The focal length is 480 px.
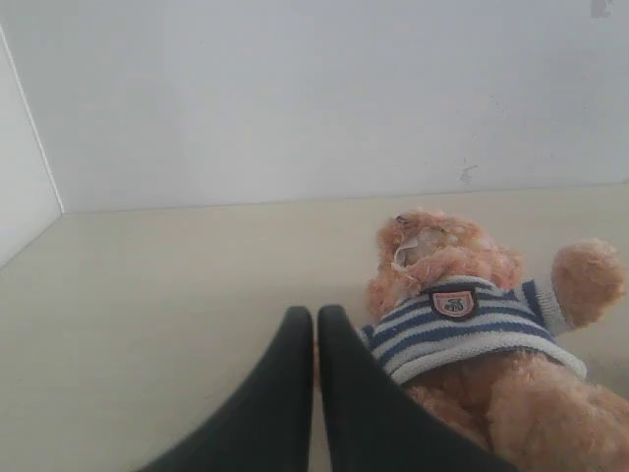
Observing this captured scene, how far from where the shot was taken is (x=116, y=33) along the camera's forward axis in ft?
1.815

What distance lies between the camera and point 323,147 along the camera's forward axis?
2.037 ft

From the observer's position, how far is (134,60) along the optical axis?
56.7 cm

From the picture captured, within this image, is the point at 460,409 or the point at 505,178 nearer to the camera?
the point at 460,409

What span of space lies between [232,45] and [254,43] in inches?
0.99

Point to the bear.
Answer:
(463, 324)

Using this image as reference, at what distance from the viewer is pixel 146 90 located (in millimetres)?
584

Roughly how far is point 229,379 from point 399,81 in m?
0.395

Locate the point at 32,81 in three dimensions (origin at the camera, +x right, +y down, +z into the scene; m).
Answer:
(-0.331, -0.157, 0.578)

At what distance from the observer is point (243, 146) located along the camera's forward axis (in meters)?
0.619

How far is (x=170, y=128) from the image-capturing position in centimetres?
60.6

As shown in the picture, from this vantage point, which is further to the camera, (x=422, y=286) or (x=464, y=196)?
(x=464, y=196)

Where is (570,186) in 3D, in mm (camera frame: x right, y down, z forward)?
(342, -37, 649)

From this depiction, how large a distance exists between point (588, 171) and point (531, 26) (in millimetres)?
212

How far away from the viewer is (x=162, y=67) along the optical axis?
571 mm

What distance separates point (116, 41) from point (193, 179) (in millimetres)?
184

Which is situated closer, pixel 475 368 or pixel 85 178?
pixel 475 368

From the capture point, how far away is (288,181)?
2.110 ft
